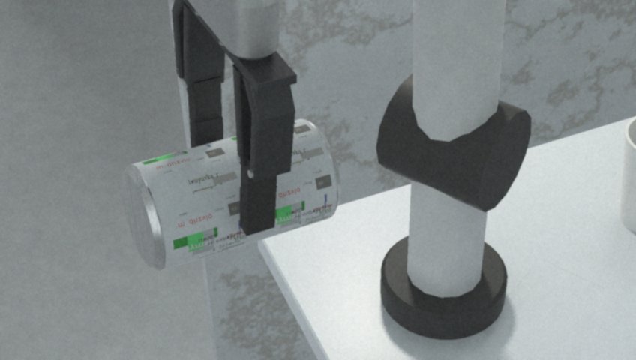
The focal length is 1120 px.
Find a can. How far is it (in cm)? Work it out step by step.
Position in the image: (206, 198)
Opposite edges: (127, 222), (336, 163)
Size in the image = sqrt((336 - 127)**2 + (222 - 163)**2) = 217 px
True size ~ 13.2 cm
Distance from the camera = focal length * true size / size in the image = 1120 * 13.2 / 217 = 68.1 cm
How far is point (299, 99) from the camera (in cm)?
136.5
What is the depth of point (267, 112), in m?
0.58
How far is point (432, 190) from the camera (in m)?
0.96
